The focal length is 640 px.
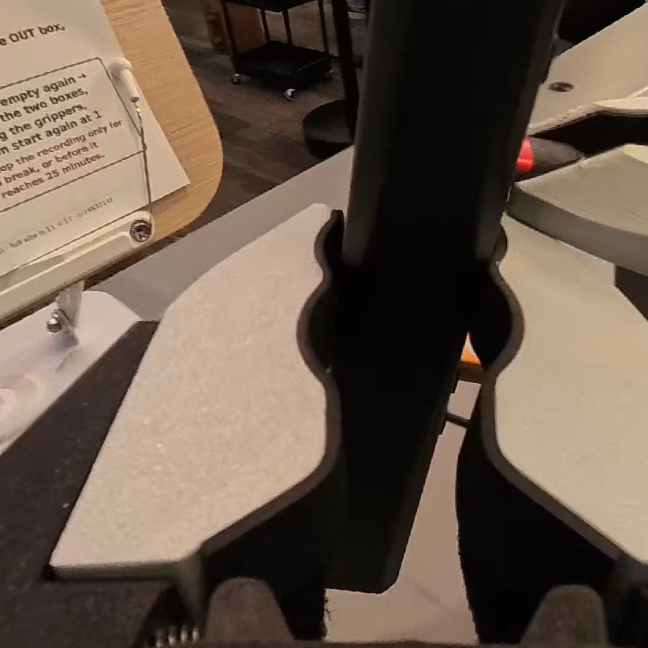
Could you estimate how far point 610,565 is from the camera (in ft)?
0.206

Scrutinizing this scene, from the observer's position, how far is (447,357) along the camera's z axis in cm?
10.9

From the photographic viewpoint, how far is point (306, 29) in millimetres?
3252

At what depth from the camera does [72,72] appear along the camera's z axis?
0.338 m

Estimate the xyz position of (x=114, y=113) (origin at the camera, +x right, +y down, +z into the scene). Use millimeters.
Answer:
(-109, -116, 353)

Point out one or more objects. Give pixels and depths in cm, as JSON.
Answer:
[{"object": "tall black metal USB hub", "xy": [464, 87], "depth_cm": 7.8}]

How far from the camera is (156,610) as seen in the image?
6.6cm

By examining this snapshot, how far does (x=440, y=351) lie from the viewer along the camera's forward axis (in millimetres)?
108

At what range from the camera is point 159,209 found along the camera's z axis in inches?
14.84

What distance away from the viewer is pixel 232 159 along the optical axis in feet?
7.373
